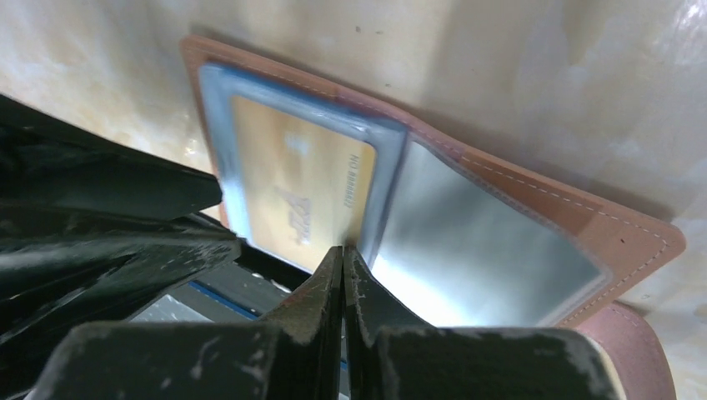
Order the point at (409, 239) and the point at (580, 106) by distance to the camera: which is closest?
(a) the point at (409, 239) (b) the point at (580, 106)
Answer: (b)
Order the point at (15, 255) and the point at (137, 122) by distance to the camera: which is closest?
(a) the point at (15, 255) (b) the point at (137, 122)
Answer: (a)
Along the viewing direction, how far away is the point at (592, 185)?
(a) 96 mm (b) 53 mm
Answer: (a)
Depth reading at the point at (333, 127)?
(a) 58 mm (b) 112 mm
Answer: (b)
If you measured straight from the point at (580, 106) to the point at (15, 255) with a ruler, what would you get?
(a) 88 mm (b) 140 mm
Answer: (b)
